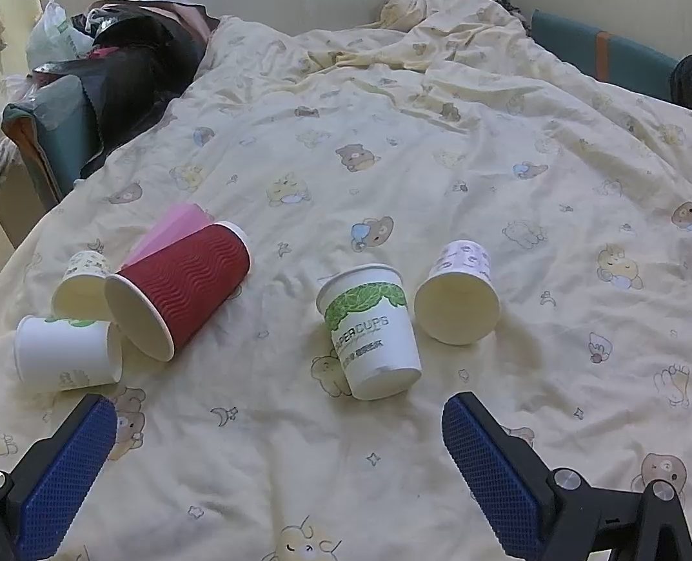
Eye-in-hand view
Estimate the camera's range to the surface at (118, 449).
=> 242 millimeters
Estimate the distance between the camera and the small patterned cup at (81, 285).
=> 297 millimeters
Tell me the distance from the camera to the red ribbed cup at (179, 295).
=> 295 millimeters
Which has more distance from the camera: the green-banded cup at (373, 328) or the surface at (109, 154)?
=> the surface at (109, 154)
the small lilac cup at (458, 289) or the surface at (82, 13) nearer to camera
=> the small lilac cup at (458, 289)
